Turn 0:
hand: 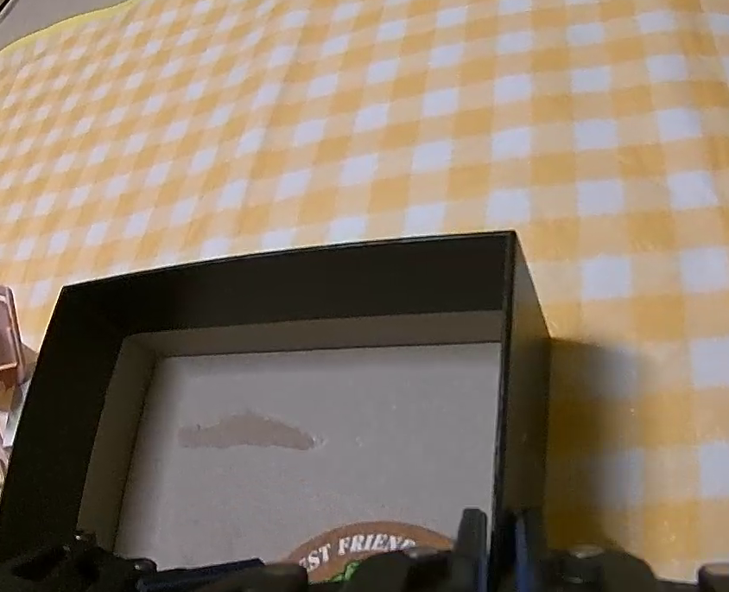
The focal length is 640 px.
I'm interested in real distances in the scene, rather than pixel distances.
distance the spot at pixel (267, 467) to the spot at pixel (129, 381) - 8.5 cm
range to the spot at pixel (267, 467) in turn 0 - 24.8 cm
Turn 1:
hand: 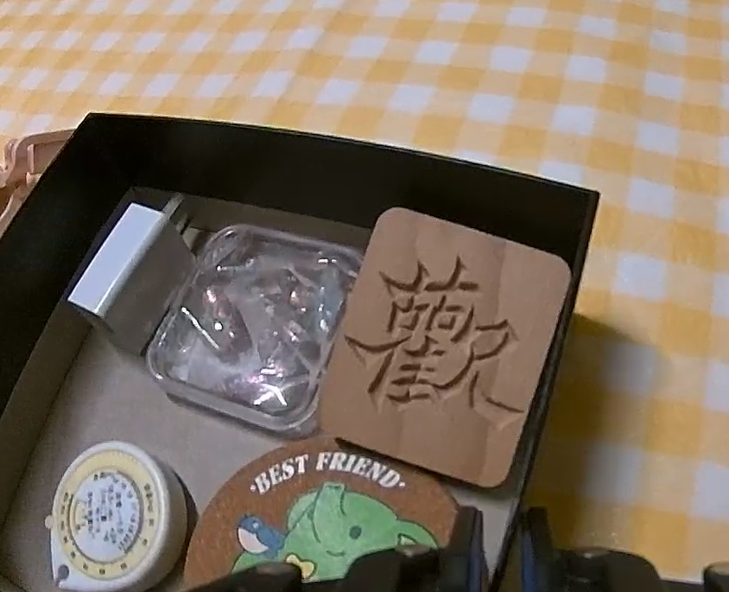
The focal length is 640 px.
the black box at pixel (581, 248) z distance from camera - 16.9 cm
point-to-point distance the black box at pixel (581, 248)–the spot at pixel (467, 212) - 4.3 cm
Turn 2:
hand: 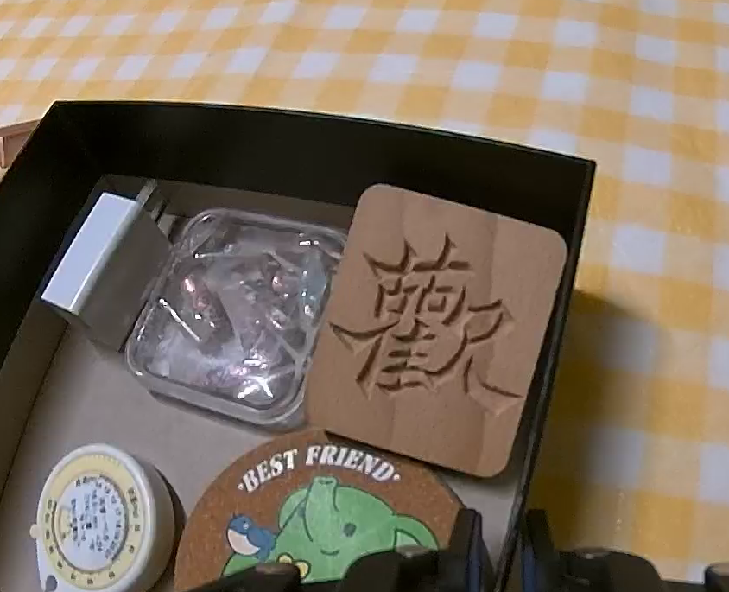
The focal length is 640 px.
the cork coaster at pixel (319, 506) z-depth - 18.6 cm
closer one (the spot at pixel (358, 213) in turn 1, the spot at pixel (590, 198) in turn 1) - The spot at pixel (590, 198) in turn 1
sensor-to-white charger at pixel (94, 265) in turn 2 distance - 21.4 cm
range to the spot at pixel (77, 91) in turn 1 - 36.5 cm
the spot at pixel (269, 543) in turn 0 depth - 23.3 cm
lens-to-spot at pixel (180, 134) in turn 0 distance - 41.5 cm
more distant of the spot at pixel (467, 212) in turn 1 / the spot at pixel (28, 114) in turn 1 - The spot at pixel (28, 114) in turn 1
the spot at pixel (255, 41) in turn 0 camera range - 43.7 cm
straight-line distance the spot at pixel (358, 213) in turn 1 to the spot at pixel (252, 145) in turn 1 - 4.5 cm
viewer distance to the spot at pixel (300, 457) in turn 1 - 20.6 cm
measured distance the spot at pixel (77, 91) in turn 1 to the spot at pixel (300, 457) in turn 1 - 29.2 cm
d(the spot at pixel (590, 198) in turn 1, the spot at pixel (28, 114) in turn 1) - 35.3 cm
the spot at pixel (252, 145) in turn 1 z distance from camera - 21.6 cm
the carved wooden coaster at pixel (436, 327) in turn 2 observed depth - 18.3 cm
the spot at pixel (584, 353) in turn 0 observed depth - 22.1 cm
